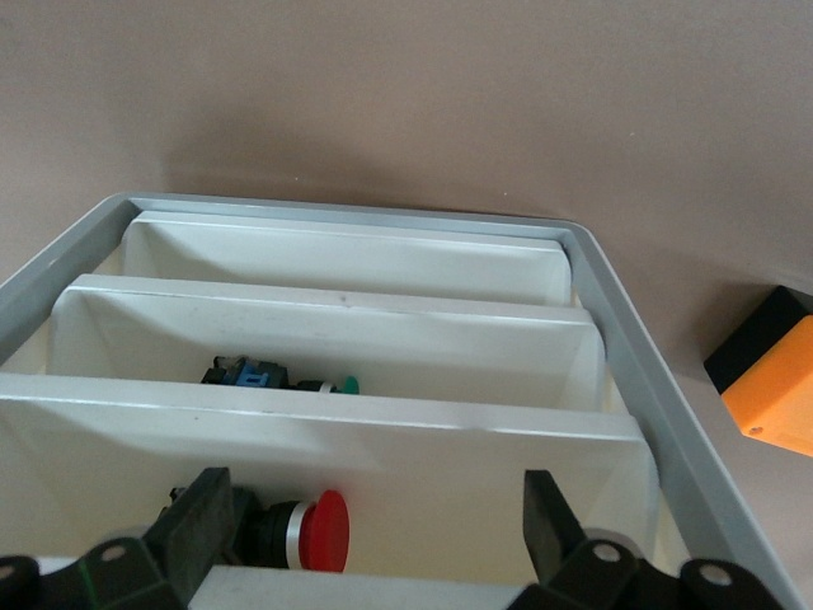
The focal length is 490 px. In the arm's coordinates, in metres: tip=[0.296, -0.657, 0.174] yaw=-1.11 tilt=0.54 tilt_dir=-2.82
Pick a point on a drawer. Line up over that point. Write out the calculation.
Drawer: pixel (380, 367)
Where the gripper would land: (388, 435)
Offset right in the image ≈ -0.013 m
Offset up in the image ≈ -0.028 m, ignoring height (the point only appears above the landing spot because of the viewpoint)
Image right, in the arm's axes = (cos(yaw), sin(yaw)) = (cos(-1.11), sin(-1.11)) = (0.445, -0.896)
Image up, in the arm's axes = (-sin(yaw), cos(yaw)) = (0.896, 0.445)
Move = offset right · image right + offset up · image up = -0.013 · (0.445, -0.896) + (-0.028) · (0.896, 0.445) = (-0.031, -0.001) m
Target = tip + move = (0.296, -0.657) + (-0.031, -0.001) = (0.265, -0.658) m
Distance to move = √((-0.031)² + (-0.001)²) = 0.031 m
Lined up before the move (within 0.02 m)? 0.031 ≥ 0.02, so no
